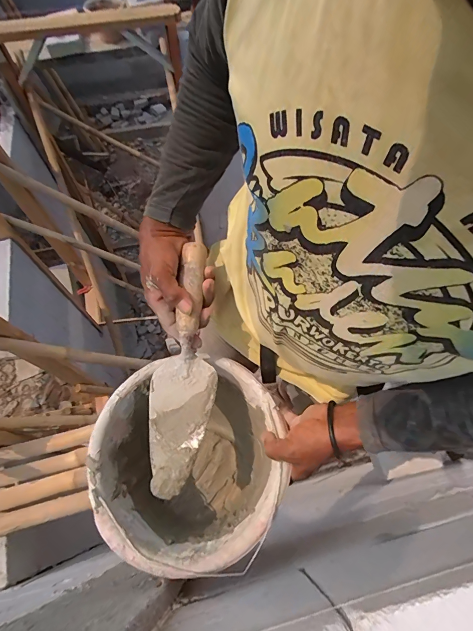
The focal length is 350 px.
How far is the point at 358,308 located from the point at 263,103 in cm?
14.8

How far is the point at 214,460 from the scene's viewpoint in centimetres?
58.6

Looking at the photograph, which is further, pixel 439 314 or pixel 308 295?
pixel 308 295

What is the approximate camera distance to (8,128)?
6.878ft

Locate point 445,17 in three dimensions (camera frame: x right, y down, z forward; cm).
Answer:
(7.7, -10.9, 12.8)

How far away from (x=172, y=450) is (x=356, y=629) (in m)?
0.245

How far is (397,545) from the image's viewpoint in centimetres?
38.5

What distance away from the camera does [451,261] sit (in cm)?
18.1

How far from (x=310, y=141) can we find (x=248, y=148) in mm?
55

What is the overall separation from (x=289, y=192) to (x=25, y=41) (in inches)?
108.55

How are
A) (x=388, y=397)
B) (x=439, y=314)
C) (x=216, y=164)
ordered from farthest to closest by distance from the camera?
(x=216, y=164) > (x=388, y=397) > (x=439, y=314)

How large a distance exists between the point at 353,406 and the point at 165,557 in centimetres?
26.8

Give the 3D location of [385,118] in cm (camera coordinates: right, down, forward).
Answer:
(6.8, -9.0, 15.9)

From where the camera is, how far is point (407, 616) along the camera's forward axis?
0.236m

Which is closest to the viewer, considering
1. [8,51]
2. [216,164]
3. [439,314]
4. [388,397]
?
[439,314]

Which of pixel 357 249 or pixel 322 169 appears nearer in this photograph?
pixel 322 169

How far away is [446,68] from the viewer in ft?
0.441

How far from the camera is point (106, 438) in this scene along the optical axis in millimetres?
454

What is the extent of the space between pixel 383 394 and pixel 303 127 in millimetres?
305

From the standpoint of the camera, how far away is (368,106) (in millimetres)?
161

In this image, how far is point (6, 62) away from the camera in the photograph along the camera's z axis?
209.3 cm

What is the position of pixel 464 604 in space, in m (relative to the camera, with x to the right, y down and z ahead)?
(0.156, 0.197, 0.238)
